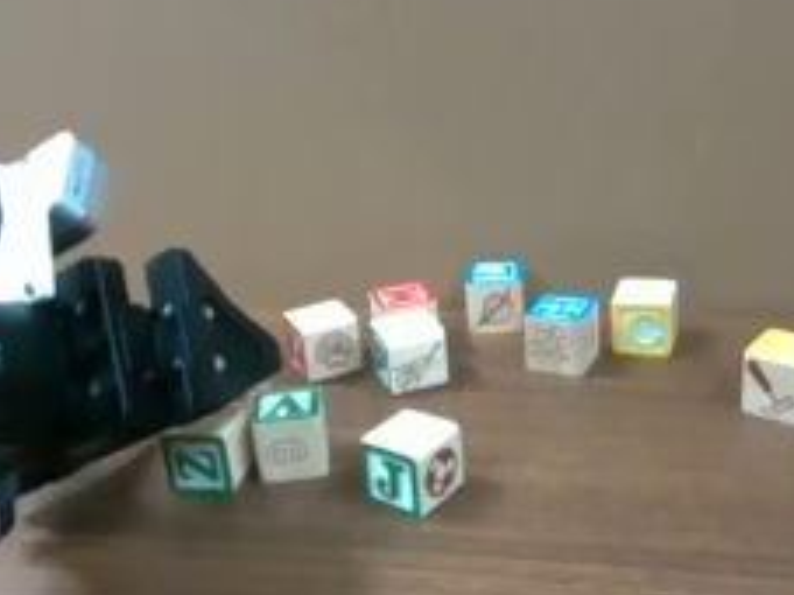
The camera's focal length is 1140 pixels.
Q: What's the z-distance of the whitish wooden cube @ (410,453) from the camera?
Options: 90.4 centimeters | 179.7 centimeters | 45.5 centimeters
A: 45.5 centimeters
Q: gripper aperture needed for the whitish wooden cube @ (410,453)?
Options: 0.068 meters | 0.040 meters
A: 0.040 meters
